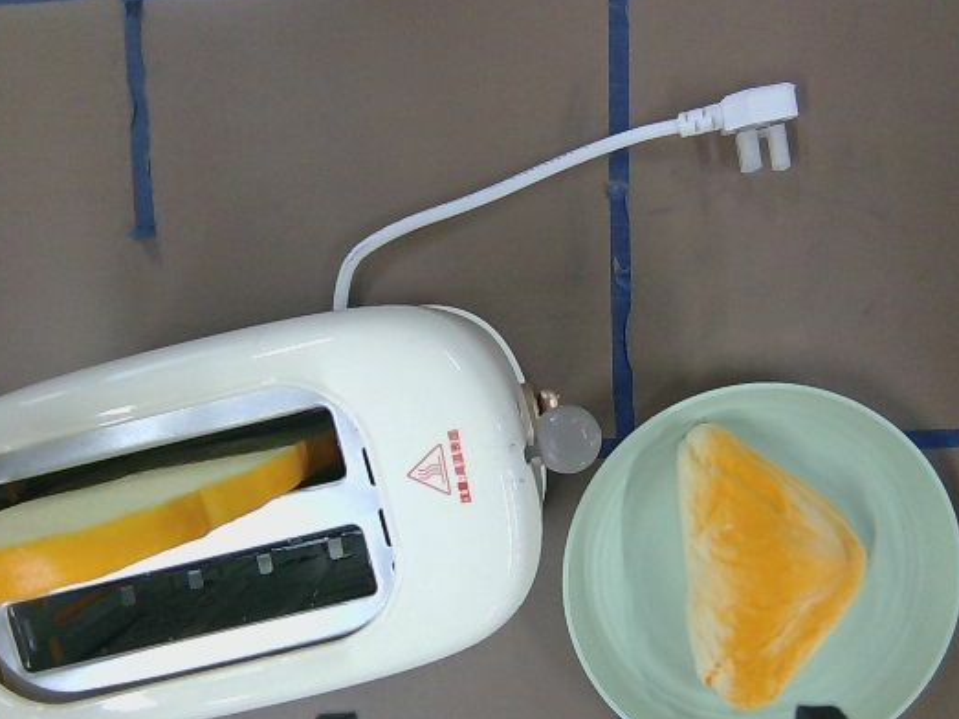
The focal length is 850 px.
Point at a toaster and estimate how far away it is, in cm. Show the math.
Pixel: (398, 558)
Endpoints: (192, 342), (272, 702)
Apparent size = √((272 - 192)² + (702 - 342)²) = 369 px
Actual size ≈ 12.9 cm
Depth = focal length × actual size / apparent size = 850 × 12.9 / 369 = 29.7 cm
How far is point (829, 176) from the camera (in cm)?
42.5
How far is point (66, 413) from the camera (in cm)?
28.6
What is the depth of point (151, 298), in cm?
44.2
